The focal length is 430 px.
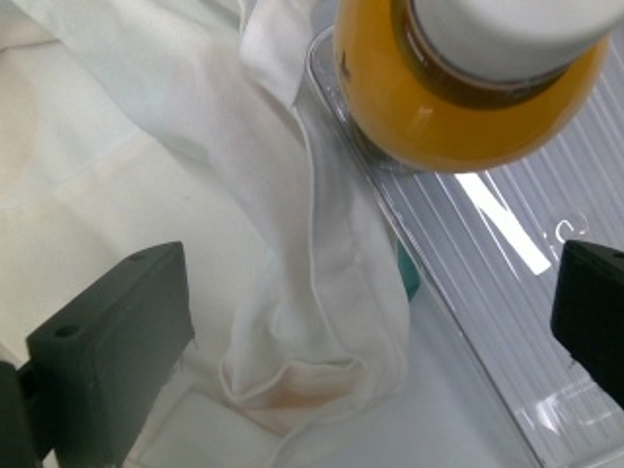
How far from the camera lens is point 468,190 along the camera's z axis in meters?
0.218

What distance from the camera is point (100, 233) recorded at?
24.4 centimetres

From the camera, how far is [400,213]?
0.734 ft

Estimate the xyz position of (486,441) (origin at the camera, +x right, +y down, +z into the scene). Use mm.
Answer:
(102, 121, 241)

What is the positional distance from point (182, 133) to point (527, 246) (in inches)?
7.06

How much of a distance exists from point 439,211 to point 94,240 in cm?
19.2

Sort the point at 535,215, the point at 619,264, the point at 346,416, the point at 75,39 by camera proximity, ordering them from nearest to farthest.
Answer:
the point at 619,264 < the point at 346,416 < the point at 75,39 < the point at 535,215

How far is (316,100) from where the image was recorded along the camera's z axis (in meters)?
0.149

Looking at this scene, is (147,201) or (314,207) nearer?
(314,207)

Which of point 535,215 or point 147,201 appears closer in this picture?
point 535,215

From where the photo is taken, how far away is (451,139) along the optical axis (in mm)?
92

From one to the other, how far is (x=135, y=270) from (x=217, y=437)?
0.473 ft

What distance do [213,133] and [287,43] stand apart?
0.042 meters

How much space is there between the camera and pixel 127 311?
72mm

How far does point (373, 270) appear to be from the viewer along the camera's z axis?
171 millimetres

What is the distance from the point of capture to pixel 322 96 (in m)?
0.149

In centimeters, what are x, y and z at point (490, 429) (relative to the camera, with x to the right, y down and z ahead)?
(10.3, 11.3, 23.9)

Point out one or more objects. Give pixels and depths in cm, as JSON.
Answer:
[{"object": "bottle", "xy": [445, 108], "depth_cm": 8.8}]
